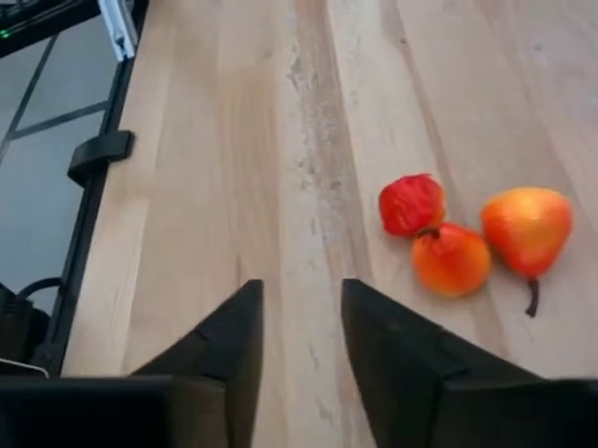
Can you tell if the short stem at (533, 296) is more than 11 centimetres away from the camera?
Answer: Yes
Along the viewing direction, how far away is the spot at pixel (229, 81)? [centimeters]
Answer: 30.8 centimetres
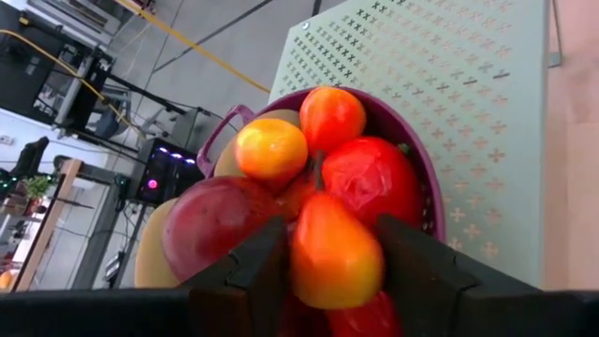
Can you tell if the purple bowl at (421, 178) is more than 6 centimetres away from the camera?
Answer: Yes
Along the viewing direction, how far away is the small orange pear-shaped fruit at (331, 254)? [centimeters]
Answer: 8.6 centimetres
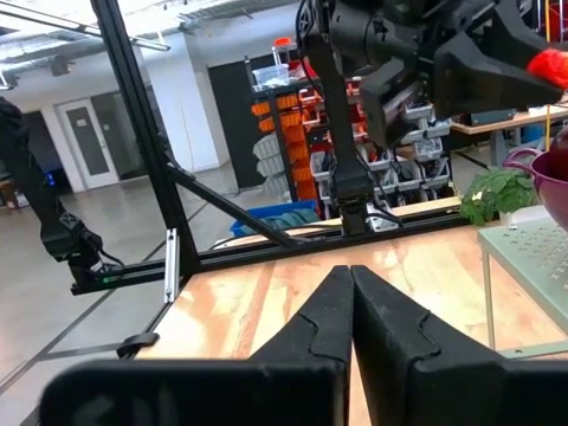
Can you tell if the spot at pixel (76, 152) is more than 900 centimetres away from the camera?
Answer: No
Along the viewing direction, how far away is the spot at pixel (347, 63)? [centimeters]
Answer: 37.2 centimetres
